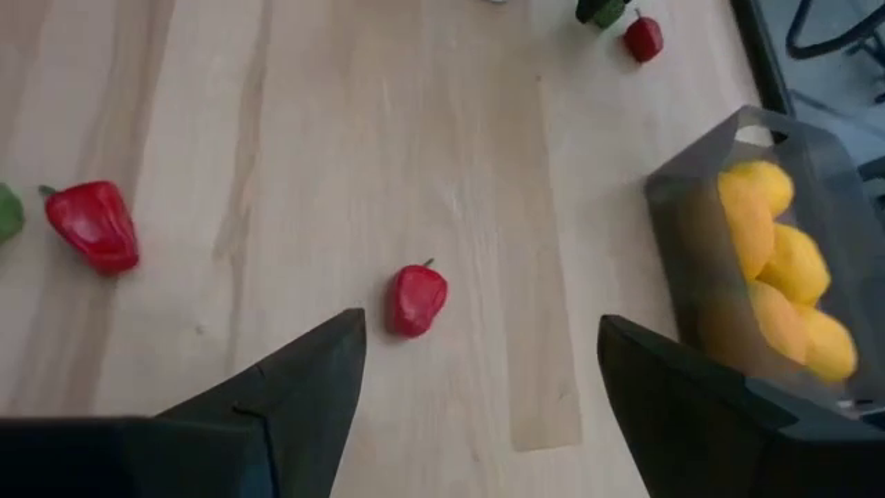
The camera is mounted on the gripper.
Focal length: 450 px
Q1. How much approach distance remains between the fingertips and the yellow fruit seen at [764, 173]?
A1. 0.243 meters.

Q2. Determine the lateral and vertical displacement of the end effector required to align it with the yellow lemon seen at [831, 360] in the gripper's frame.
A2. 0.254 meters right, then 0.119 meters down.

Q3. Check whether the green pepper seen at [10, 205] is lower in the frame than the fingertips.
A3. No.

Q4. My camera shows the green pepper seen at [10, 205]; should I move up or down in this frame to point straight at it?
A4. Up.

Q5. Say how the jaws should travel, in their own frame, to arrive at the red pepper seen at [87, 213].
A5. 0.147 meters left, then 0.010 meters up, then 0.068 meters forward.

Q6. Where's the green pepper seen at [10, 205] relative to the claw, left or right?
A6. Left.

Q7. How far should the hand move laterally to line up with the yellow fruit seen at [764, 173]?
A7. 0.233 meters right.

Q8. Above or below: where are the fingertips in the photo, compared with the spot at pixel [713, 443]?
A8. Above.

